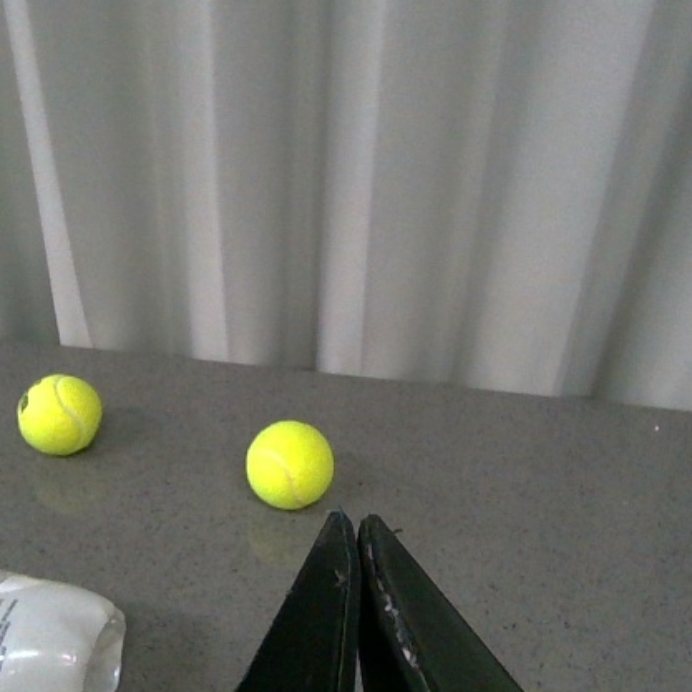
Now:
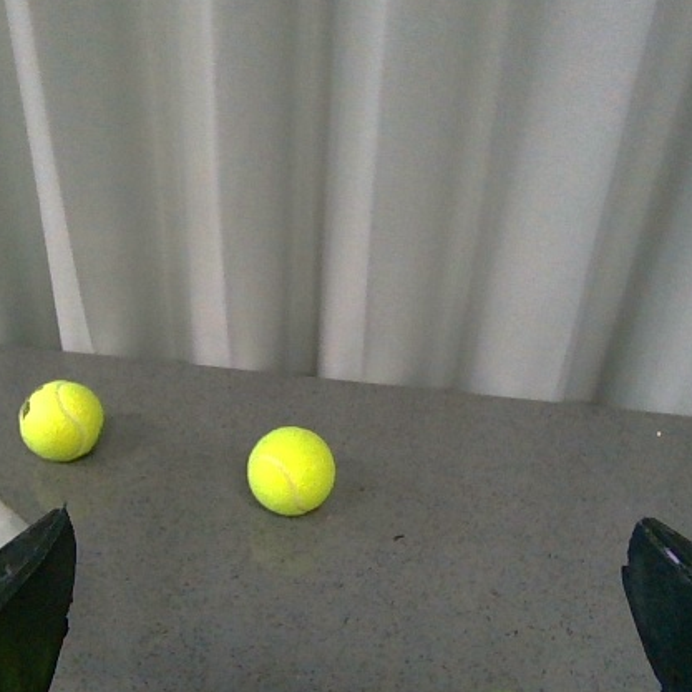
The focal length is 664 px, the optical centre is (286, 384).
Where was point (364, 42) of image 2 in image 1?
[362, 36]
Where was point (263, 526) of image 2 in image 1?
[261, 520]
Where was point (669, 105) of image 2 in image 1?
[668, 99]
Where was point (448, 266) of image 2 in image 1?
[447, 261]
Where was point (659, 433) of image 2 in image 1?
[657, 428]
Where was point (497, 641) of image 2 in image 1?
[495, 634]
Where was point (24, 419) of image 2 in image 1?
[22, 413]
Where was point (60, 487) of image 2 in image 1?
[58, 480]
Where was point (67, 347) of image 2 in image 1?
[65, 342]
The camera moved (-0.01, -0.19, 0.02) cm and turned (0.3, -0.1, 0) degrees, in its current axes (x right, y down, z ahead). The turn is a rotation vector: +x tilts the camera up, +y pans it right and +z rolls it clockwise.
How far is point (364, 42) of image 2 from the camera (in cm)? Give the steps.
Match in image 1: (362, 36)
Lens distortion: small
Corrected for the turn = (362, 36) rotated by (-0.3, 0.1, 0) degrees = (363, 40)
Disparity in y = 40 - 42 = -2 px, too small to triangulate
Depth by eye: about 53.2 cm
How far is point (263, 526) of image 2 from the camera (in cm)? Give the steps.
Match in image 1: (261, 520)
Lens distortion: small
Corrected for the turn = (261, 520) rotated by (-0.3, 0.1, 0) degrees = (262, 524)
Disparity in y = 524 - 526 = -2 px, too small to triangulate
Depth by eye: about 50.4 cm
